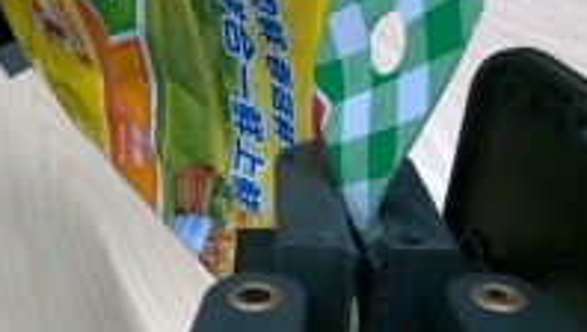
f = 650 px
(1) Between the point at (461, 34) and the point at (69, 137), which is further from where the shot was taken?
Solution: The point at (69, 137), it's more distant.
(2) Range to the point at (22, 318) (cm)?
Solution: About 30.8 cm from the camera.
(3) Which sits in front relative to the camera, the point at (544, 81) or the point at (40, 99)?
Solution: The point at (544, 81) is the nearer one.
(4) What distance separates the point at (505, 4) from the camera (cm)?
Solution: It's about 42.6 cm away.
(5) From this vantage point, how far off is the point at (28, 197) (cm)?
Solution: Approximately 36.8 cm.
